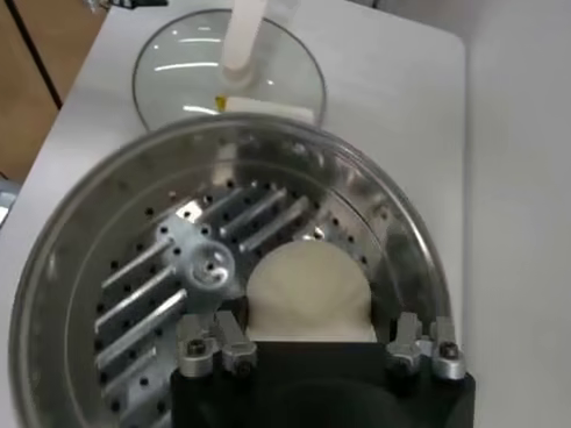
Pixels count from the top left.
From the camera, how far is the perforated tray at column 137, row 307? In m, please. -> 0.314m
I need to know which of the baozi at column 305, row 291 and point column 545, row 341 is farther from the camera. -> point column 545, row 341
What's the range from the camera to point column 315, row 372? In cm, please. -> 14.6cm
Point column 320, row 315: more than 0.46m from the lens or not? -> no
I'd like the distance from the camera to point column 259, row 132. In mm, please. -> 329mm
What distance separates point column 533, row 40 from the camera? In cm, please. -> 51.3cm
